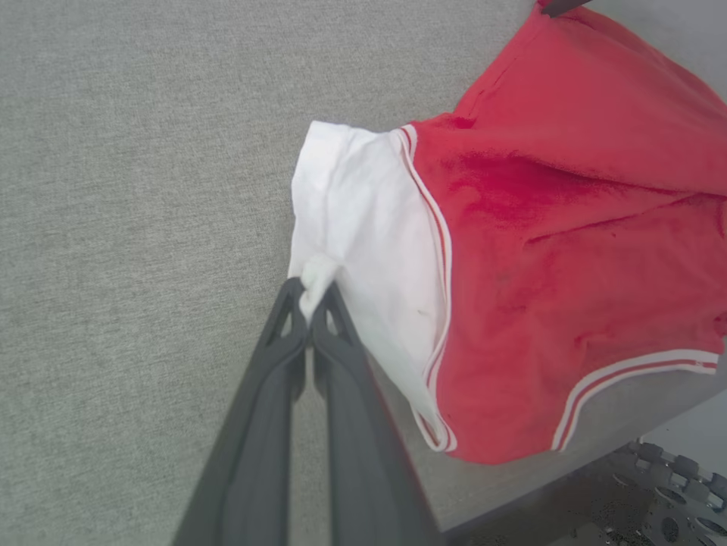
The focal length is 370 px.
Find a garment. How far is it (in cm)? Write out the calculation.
Location: (552, 233)
Edges: (475, 82), (630, 377)
Span in pixels = sqrt((630 - 475)**2 + (377 - 82)**2) = 333 px
Physical span ~ 21.1 cm
Depth = focal length * physical span / span in pixels = 370 * 21.1 / 333 = 23.4 cm
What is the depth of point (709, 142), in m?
0.243
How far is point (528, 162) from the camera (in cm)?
22.4
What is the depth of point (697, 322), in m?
0.230
